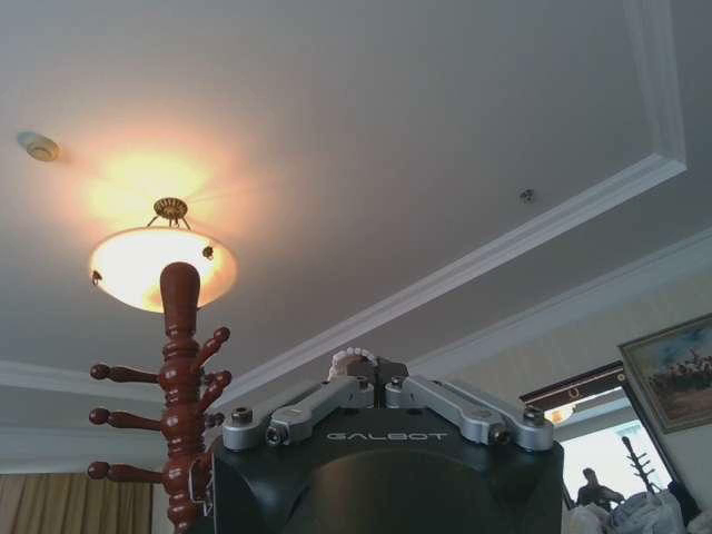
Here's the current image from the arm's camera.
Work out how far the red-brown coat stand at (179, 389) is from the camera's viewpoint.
About 84 cm

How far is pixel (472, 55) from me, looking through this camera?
About 164 cm

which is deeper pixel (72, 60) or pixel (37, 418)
Pixel (37, 418)

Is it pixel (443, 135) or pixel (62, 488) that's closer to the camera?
Pixel (443, 135)

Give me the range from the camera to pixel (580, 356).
About 320 cm

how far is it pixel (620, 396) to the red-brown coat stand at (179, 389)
About 307 cm

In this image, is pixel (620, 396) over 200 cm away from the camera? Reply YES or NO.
YES

